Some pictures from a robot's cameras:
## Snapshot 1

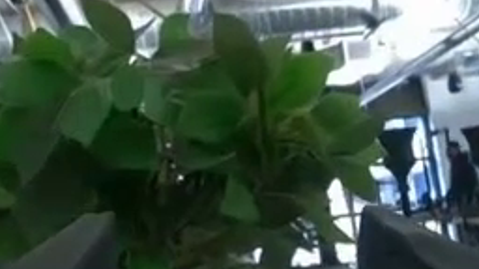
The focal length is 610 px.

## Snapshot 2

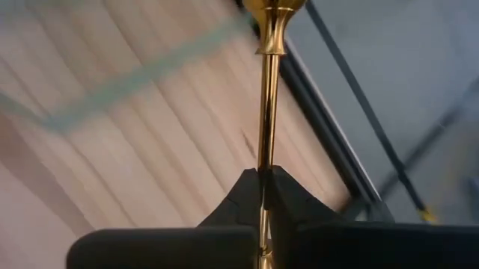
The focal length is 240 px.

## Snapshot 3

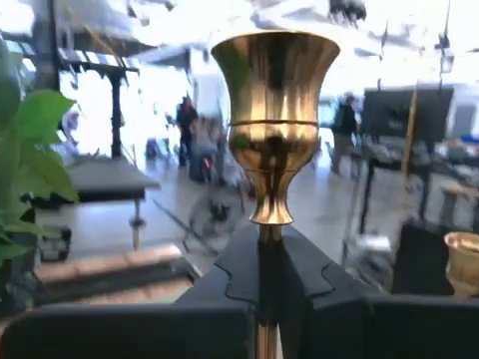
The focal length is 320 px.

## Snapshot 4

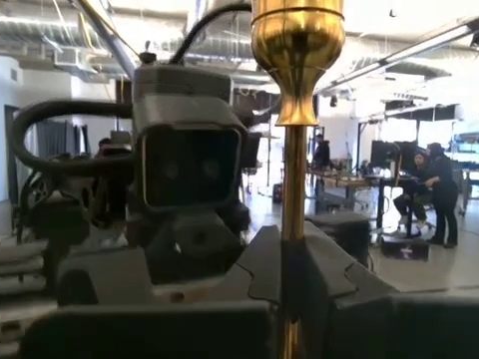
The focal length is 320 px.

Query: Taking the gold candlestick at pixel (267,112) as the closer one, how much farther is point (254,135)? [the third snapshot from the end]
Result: Depth difference is 7.1 inches.
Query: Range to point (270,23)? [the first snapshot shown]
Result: 202.6 inches from the camera.
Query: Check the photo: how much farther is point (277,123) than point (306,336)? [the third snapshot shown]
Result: I'd say 0.9 inches.
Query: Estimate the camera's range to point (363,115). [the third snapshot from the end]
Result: Roughly 13.3 inches.
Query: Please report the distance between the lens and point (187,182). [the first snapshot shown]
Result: Its depth is about 11.0 inches.
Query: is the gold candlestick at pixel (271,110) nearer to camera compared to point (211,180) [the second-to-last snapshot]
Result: Yep
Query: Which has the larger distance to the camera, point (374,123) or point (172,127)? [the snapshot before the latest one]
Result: I'd go with point (172,127).
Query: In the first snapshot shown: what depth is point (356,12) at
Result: Depth: 200.9 inches.
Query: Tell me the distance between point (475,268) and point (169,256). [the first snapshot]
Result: I'd say 7.8 inches.
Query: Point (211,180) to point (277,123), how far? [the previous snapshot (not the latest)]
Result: I'd say 195.9 inches.
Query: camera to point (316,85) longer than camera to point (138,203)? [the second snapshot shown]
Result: Yep
